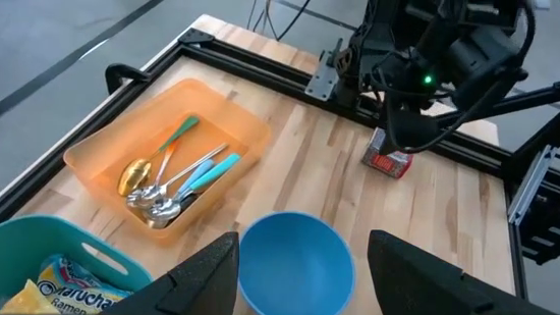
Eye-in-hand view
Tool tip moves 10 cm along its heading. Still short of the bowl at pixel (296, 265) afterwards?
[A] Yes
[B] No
[A] Yes

